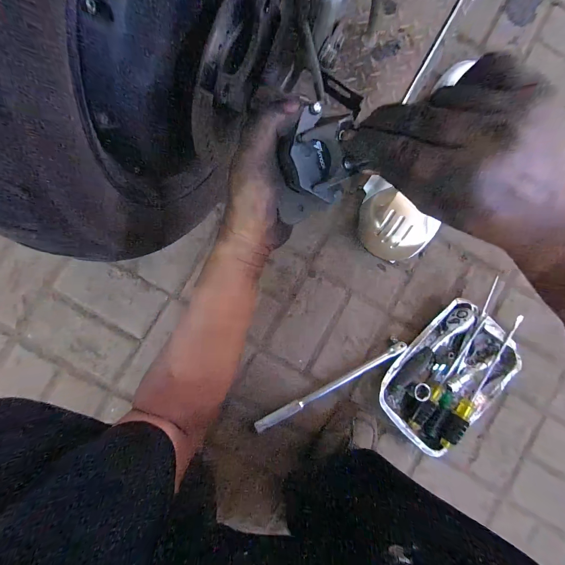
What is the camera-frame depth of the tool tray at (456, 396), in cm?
57.3
